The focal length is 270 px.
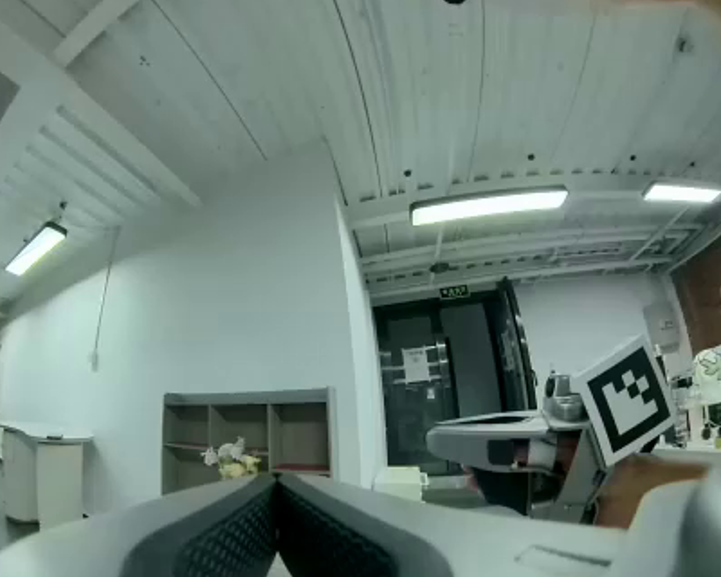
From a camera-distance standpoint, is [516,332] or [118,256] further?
[516,332]

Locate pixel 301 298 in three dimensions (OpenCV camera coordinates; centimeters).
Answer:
(-27.7, 4.4, 129.9)

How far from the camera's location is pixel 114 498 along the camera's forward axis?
0.903m

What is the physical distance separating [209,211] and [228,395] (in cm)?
125.6

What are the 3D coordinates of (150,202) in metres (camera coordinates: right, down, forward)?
(-1.642, -0.791, 1.792)

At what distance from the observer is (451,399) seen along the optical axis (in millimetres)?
3381

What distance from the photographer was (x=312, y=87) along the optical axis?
1411 mm

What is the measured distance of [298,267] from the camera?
1371 mm

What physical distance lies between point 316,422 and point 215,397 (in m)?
0.531

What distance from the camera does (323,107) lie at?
153.7 cm

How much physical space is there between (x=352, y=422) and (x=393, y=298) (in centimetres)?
268.4

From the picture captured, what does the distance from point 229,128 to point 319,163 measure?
0.602 m

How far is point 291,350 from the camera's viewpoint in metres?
1.199

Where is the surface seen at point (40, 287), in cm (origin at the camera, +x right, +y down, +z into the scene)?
(-381.3, -23.4, 189.3)

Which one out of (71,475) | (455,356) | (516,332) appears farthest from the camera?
(455,356)

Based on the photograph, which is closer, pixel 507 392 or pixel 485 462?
pixel 485 462

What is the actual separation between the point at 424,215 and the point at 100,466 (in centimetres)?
281.2

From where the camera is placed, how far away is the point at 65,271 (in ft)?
6.063

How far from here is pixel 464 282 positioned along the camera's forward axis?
3.300 m

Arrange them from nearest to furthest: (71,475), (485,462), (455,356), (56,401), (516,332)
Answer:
(485,462), (71,475), (56,401), (516,332), (455,356)

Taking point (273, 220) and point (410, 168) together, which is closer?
point (273, 220)

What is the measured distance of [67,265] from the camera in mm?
1871

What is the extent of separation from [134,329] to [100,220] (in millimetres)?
1255
